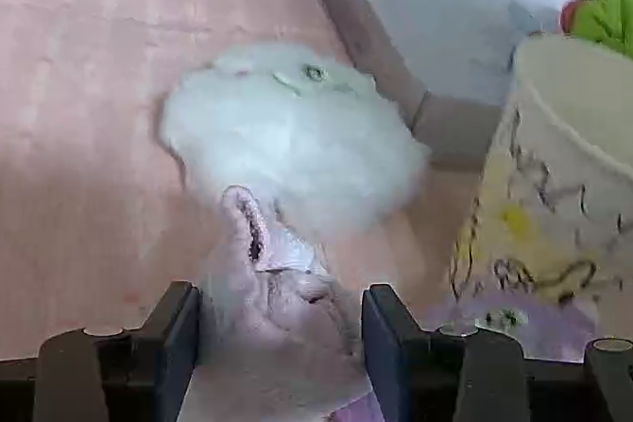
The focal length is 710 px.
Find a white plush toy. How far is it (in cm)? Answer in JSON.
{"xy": [277, 119], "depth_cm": 23.3}
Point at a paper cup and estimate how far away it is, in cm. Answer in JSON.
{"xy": [602, 162], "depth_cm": 16.5}
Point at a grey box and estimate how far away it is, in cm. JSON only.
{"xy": [429, 4], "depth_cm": 42.0}
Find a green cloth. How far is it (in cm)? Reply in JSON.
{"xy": [628, 21], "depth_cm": 37.5}
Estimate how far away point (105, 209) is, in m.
0.232
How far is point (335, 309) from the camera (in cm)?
13.6
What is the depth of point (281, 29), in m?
0.355
